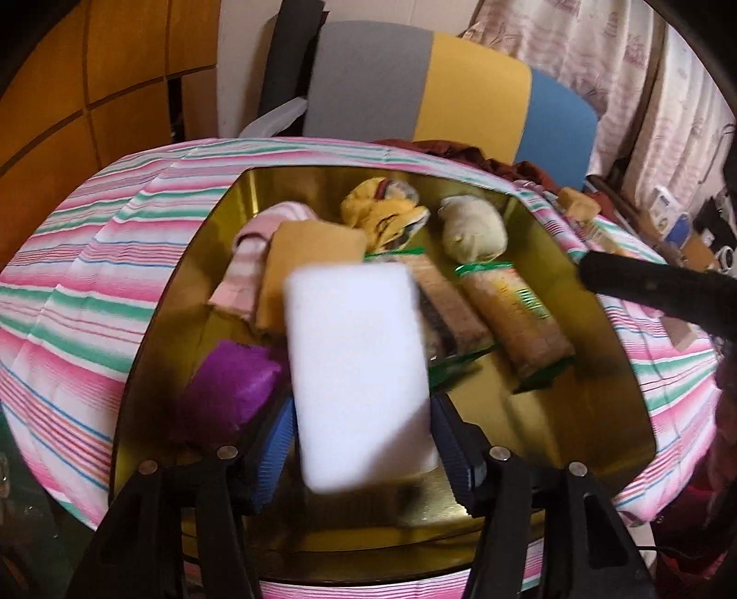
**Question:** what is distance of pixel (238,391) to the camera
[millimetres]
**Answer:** 104 millimetres.

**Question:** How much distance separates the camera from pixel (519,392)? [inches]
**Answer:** Around 6.4 inches.

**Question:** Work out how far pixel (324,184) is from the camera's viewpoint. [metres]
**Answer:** It's roughly 0.234 metres from the lens.

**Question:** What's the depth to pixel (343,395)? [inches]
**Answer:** It's about 4.3 inches away.

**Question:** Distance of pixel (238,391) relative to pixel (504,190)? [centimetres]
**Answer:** My estimate is 46.7 centimetres.

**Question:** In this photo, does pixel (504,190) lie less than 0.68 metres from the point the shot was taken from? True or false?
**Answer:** True.

